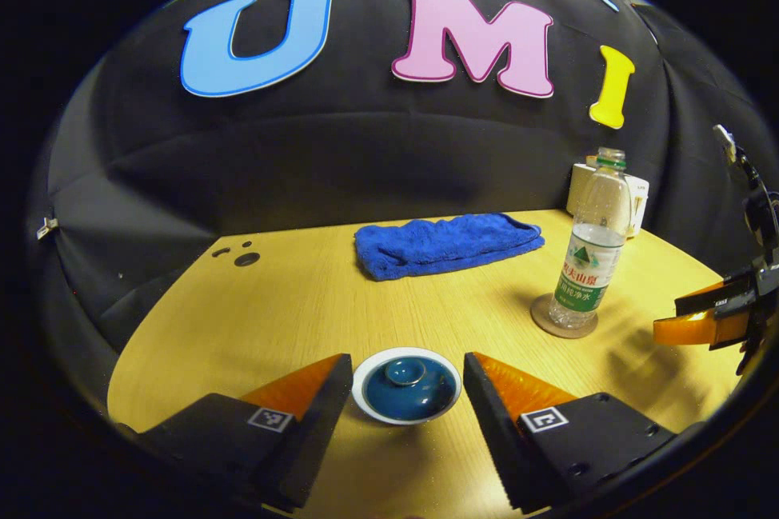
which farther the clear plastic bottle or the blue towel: The blue towel
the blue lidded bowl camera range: 0.131 meters
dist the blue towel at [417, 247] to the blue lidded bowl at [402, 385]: 0.292 meters
